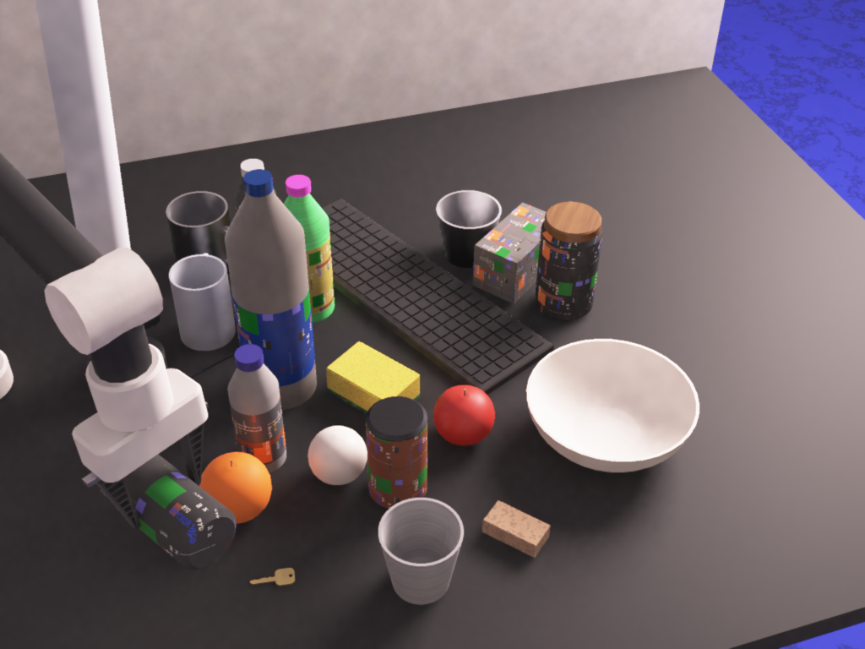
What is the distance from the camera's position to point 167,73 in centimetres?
170.4

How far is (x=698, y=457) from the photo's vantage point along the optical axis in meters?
1.325

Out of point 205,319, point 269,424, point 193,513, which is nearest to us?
point 193,513

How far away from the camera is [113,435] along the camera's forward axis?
0.984 m

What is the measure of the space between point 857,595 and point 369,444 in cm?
53.7

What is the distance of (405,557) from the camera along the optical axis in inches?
47.41

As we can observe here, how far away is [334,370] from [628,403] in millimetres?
361

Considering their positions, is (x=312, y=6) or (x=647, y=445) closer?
(x=647, y=445)

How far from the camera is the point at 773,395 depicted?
4.605 feet

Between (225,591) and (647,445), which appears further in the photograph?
(647,445)

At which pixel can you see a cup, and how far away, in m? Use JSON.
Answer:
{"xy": [421, 543], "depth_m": 1.201}

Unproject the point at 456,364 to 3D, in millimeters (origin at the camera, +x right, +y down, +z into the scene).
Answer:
(30, 50, 1417)

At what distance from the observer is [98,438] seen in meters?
0.982

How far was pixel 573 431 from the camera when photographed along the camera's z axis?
1.349 metres

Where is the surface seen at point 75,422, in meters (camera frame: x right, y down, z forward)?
(-0.430, 0.118, 1.360)

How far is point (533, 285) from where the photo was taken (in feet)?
5.117

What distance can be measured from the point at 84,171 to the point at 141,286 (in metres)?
0.296

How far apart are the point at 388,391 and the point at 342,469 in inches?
5.27
